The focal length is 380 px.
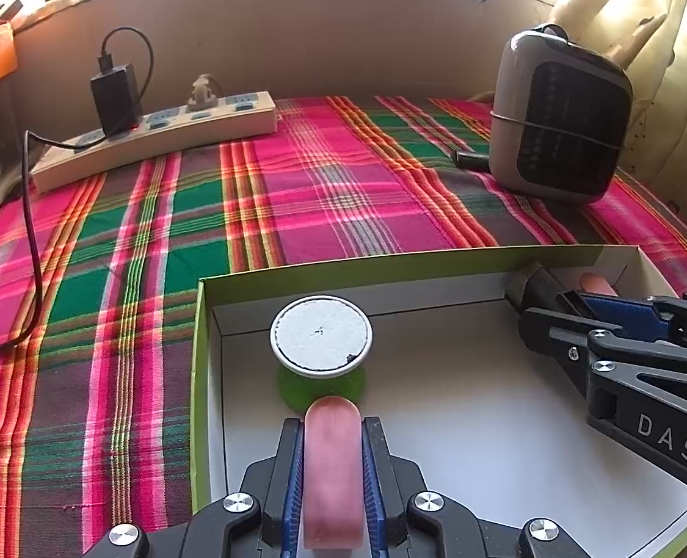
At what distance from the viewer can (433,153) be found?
0.320m

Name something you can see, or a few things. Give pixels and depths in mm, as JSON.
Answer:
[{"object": "spool", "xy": [322, 340], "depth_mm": 122}, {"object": "black charger", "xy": [114, 96], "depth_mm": 277}, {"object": "power strip", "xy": [158, 132], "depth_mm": 300}, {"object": "pink bar", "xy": [332, 468], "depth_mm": 98}, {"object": "box", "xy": [481, 444], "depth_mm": 128}]

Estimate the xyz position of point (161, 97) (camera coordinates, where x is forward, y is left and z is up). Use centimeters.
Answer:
(43.5, 24.4, 26.1)

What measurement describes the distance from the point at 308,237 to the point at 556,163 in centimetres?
19.6

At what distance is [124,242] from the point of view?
0.214 m

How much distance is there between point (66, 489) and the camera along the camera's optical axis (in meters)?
0.102

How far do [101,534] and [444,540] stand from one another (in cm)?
12.2

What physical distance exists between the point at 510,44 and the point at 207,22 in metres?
0.380

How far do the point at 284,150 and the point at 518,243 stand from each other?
19.7 centimetres

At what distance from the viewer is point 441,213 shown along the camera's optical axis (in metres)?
0.243

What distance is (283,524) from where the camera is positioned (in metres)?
0.065

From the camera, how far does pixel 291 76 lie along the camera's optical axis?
46.5 centimetres

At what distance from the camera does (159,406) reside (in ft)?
0.443

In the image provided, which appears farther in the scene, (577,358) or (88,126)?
(88,126)

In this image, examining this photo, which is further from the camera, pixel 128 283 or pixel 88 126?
pixel 88 126

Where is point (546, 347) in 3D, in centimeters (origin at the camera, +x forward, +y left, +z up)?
(14.0, -8.6, -2.6)

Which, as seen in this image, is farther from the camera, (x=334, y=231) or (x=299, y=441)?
(x=334, y=231)

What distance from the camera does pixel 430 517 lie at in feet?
0.217
